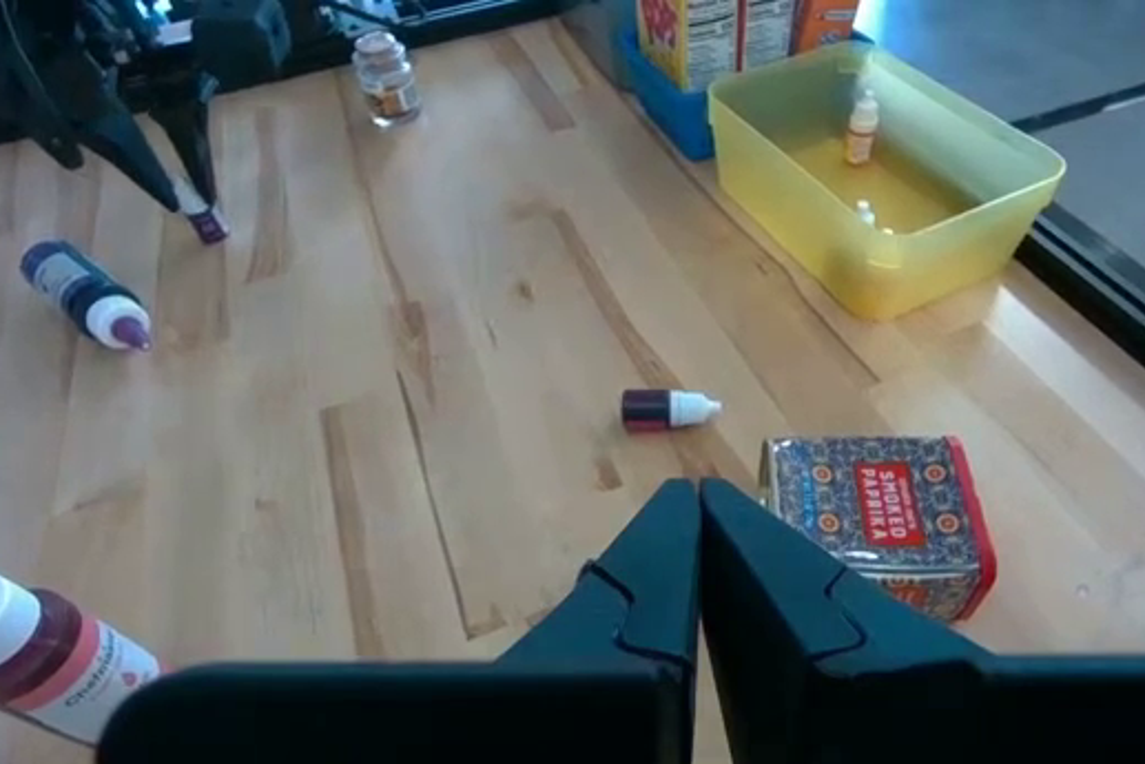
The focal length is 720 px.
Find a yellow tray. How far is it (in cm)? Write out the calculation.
Pixel: (957, 180)
Opposite edges: (709, 89), (1006, 262)
Apparent size = √((1006 − 709)² + (262 − 89)²) = 344 px
Actual size ≈ 20.5 cm
Distance = focal length × actual size ÷ apparent size = 720 × 20.5 ÷ 344 = 42.9 cm
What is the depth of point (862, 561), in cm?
26.4
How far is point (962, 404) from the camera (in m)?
0.363
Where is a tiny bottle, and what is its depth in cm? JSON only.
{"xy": [32, 656], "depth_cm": 22.4}
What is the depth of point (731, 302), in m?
0.419
